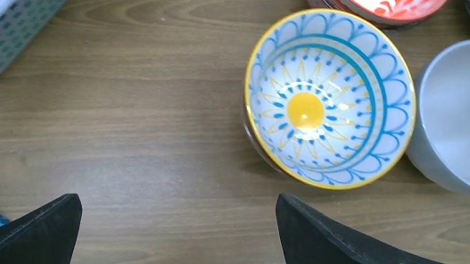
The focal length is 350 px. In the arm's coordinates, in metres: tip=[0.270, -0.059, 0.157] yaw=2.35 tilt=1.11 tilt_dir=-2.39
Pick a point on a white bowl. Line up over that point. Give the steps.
White bowl: pixel (432, 157)
Where the gripper would land: (173, 221)
Error right in the picture: about 0.180 m
Error up in the picture: about 0.041 m
Picture right, in the arm's axes = (cos(yaw), sin(yaw)) = (cos(2.35), sin(2.35)) = (-0.703, 0.711)
Picture up, in the arm's axes = (-sin(yaw), cos(yaw)) = (-0.711, -0.703)
Move = error right * picture right + error up * picture up = 0.180 * (-0.703, 0.711) + 0.041 * (-0.711, -0.703) = (-0.156, 0.099) m
Goal = tip + move = (0.270, -0.059) + (-0.156, 0.099) = (0.114, 0.040) m
Distance to move = sqrt((-0.156)^2 + 0.099^2) = 0.185 m
Lined up before moving (within 0.02 m)? 0.185 >= 0.02, so no
